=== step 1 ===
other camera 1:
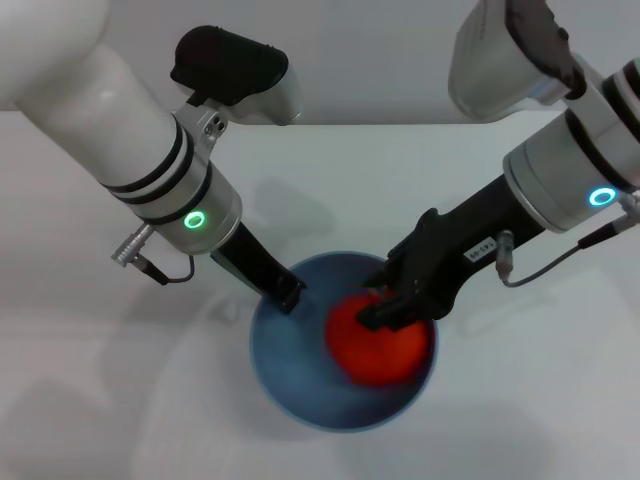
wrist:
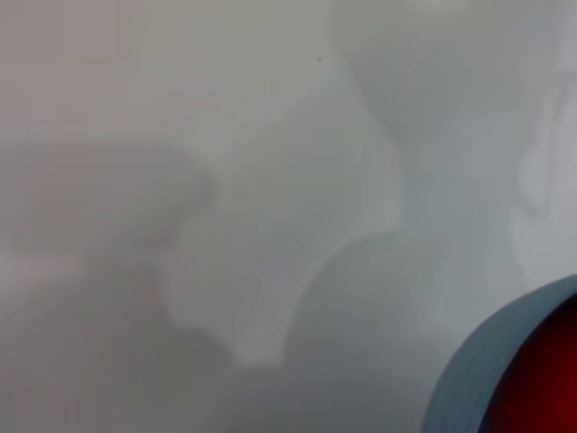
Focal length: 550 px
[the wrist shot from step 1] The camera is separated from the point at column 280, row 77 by 0.282 meters.
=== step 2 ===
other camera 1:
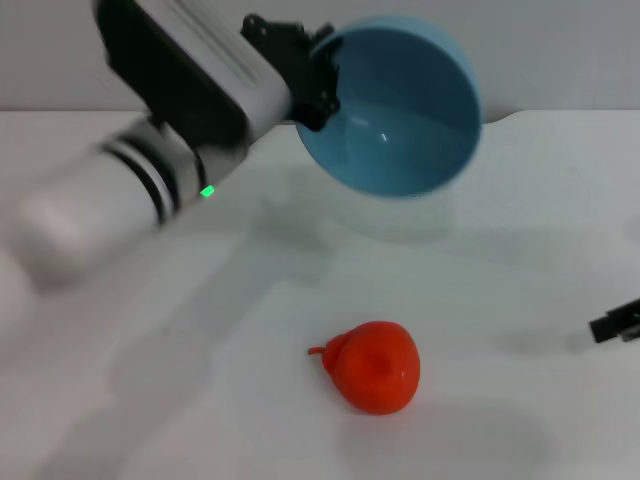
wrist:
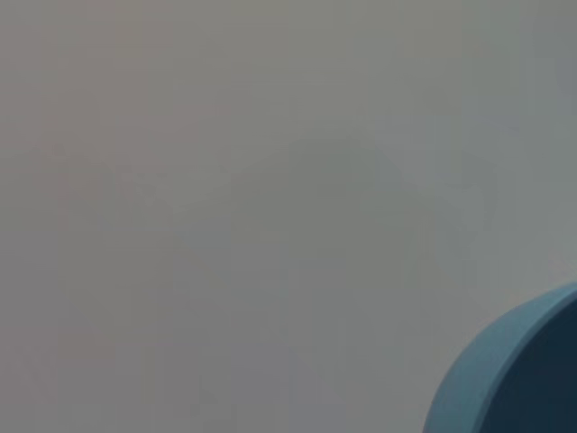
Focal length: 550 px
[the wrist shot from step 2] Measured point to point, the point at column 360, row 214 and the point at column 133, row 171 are 0.162 meters apart.
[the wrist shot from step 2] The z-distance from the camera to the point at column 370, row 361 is 0.397 meters.
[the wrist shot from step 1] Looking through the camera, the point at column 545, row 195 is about 0.294 meters away.
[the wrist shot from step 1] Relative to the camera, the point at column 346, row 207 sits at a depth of 0.268 meters.
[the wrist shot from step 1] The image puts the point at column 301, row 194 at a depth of 0.265 meters.
